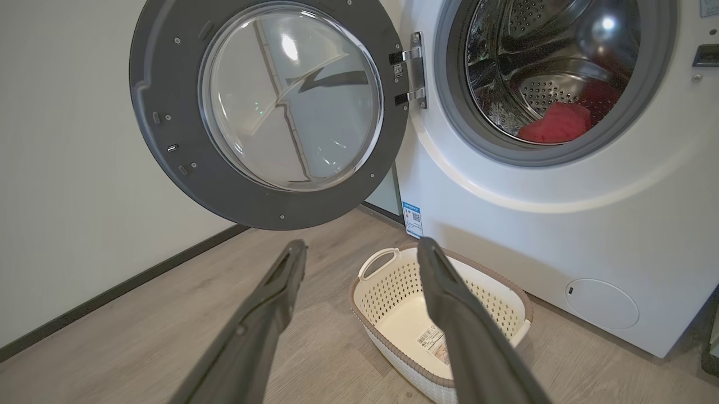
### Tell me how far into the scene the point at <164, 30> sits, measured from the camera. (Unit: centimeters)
~34.9cm.

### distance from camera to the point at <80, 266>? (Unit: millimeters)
~910mm.

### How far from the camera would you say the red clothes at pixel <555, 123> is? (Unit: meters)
~0.578m.

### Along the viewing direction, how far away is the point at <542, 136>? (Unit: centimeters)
~57.6cm.

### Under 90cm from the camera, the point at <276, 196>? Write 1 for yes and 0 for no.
1

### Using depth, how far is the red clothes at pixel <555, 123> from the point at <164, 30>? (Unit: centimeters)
~72.3cm.

